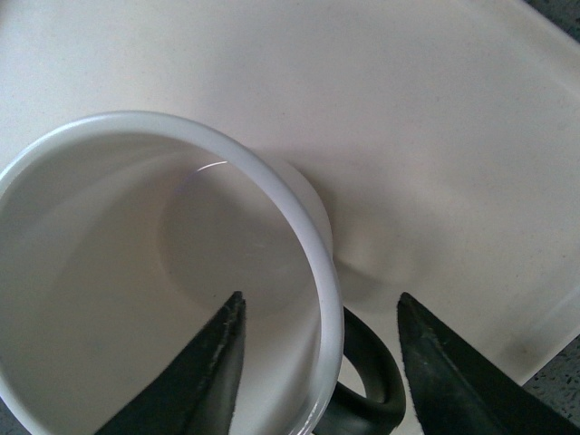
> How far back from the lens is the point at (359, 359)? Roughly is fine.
I'd say 0.12 m.
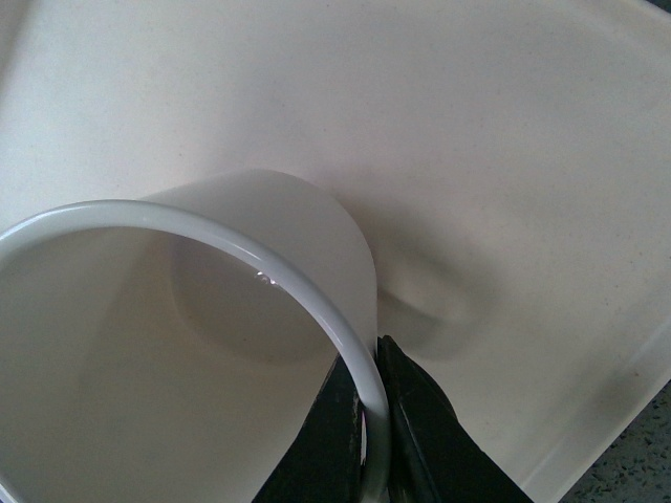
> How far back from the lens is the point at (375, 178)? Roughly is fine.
I'd say 0.16 m.
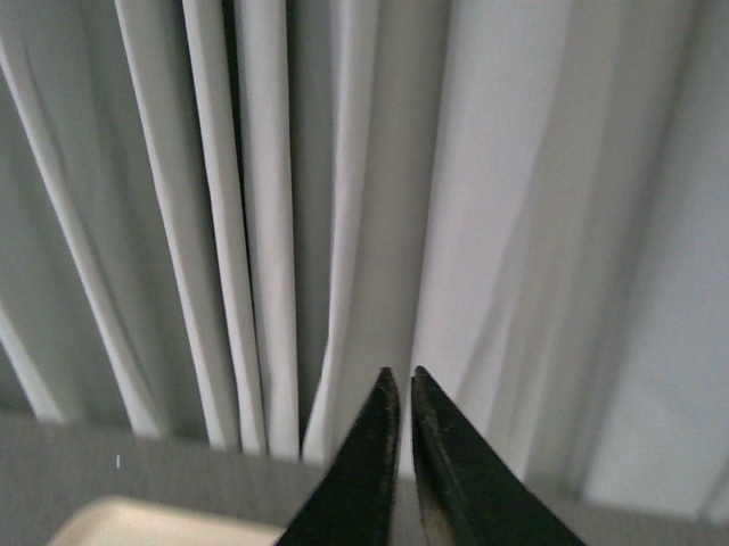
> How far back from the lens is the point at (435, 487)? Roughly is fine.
I'd say 0.07 m.
